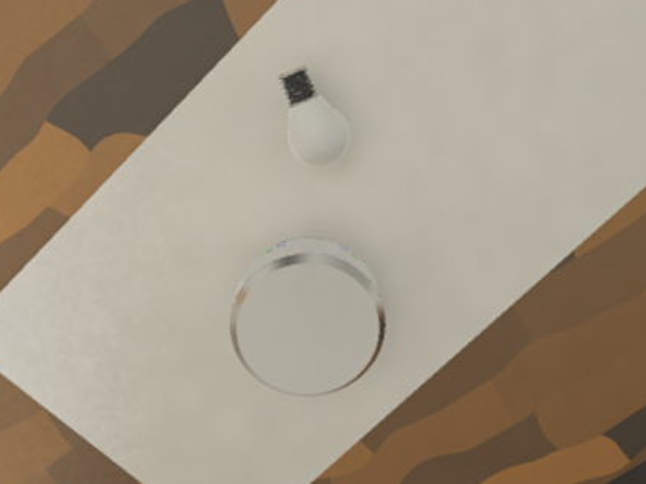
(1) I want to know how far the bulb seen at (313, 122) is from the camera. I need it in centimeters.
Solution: 33.7
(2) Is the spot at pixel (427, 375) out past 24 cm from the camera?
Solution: yep
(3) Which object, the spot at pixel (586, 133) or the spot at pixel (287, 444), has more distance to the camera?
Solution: spot at pixel (287, 444)
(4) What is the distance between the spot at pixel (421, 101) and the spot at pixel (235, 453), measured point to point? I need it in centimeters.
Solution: 24.4
